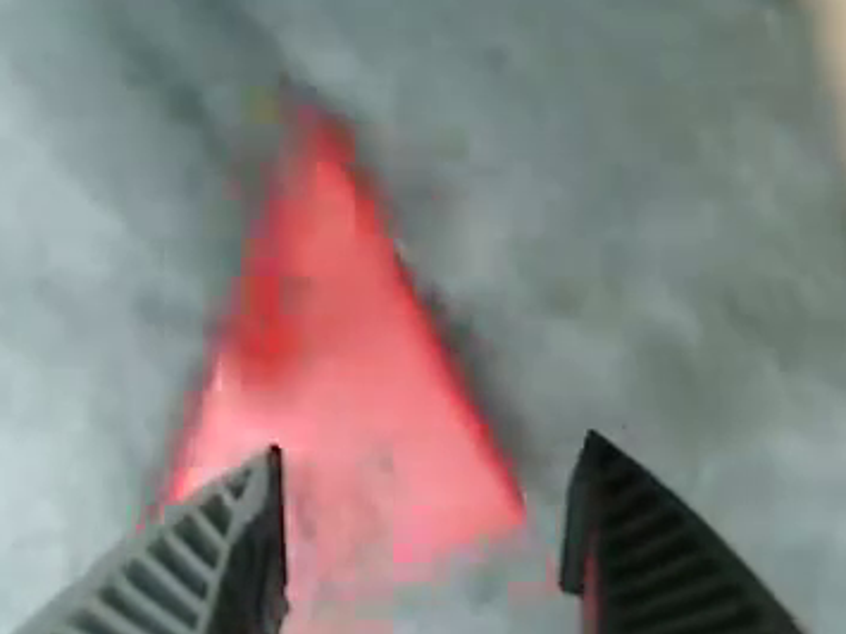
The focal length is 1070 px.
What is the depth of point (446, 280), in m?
0.124
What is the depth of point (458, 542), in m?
0.154
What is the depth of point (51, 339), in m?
0.126
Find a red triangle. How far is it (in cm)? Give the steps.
Pixel: (334, 392)
Opposite edges: (173, 452), (435, 325)
Size in the image = sqrt((435 - 173)^2 + (452 - 325)^2) = 291 px
Real size ≈ 3.8 cm
Distance from the camera = focal length * real size / size in the image = 1070 * 3.8 / 291 = 14.0 cm
